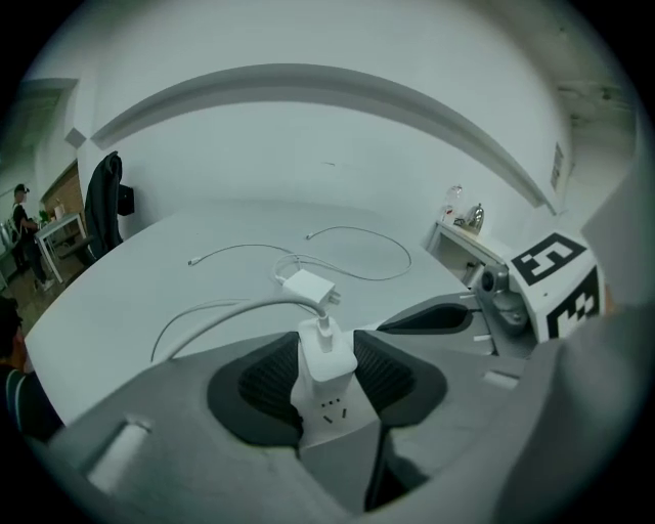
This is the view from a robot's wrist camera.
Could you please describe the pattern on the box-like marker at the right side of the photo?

Black and white blocky squares

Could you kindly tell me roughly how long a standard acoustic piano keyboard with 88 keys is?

About 1.2 metres

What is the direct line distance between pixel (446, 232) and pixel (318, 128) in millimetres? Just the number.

1085

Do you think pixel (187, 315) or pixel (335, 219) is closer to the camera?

pixel (187, 315)

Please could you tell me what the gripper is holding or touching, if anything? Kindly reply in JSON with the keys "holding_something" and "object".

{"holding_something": true, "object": "white power strip"}

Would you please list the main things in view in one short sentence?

In view are a white table, white cables, plugs and adapters, a power strip, a dark jacket, people in the background, and a black-and-white marker.

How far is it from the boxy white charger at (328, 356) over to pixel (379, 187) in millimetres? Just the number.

1036

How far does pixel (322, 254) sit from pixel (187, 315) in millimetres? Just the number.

292

